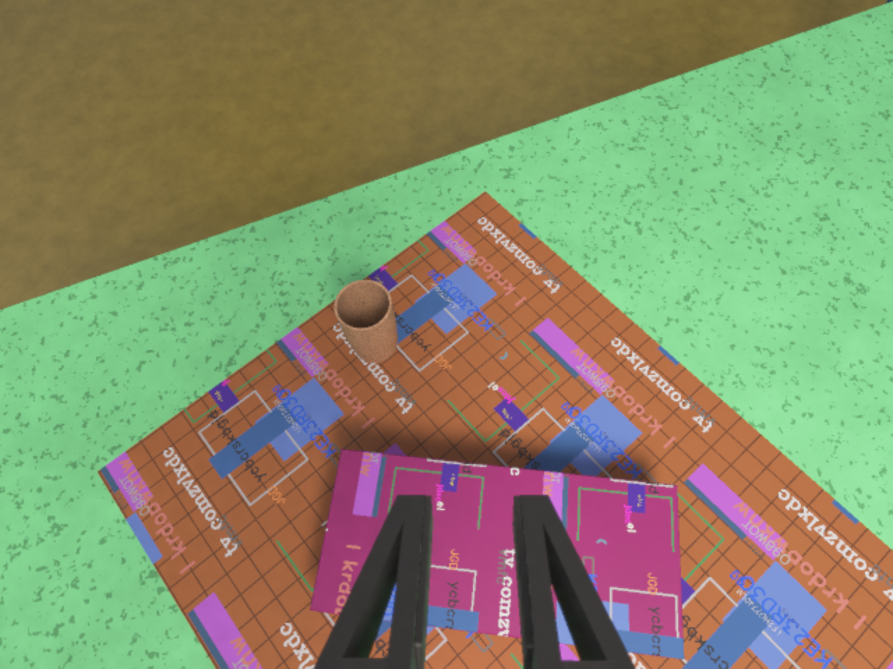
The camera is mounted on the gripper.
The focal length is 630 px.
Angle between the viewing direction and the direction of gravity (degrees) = 26°
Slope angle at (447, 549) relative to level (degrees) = 0°
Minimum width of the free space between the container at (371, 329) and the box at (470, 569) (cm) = 8.3 cm
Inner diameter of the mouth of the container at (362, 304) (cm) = 3.9 cm
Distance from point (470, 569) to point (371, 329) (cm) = 17.8 cm
